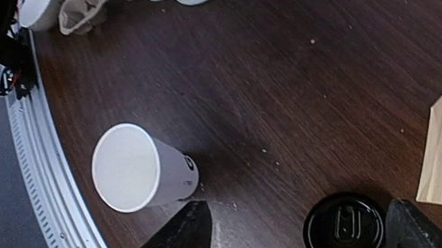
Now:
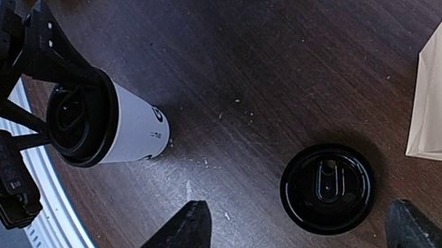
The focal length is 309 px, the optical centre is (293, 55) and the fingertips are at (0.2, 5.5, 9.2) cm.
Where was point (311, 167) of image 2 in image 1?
[331, 212]
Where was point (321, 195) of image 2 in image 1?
[339, 237]
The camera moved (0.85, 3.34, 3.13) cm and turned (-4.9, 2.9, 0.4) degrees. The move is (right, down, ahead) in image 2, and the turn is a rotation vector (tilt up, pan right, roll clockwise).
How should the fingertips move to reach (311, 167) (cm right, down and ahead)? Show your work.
Same point in image 1: (331, 212)
Lens distortion: too large to triangulate
Depth by eye ≈ 28.0 cm
Right of the camera ≈ 1.8 cm
Down from the camera ≈ 10.7 cm
Offset = (right, down, depth) - fingertips = (1.8, 10.7, 28.0) - (0.2, 5.5, 9.2) = (1.6, 5.2, 18.8) cm
Between the fingers? no
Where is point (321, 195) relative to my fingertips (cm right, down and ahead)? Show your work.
Same point in image 1: (339, 237)
Lens distortion: too large to triangulate
Depth by eye ≈ 27.5 cm
Right of the camera ≈ 2.8 cm
Down from the camera ≈ 13.5 cm
Offset = (right, down, depth) - fingertips = (2.8, 13.5, 27.5) - (0.2, 5.5, 9.2) = (2.6, 8.0, 18.3) cm
Between the fingers? no
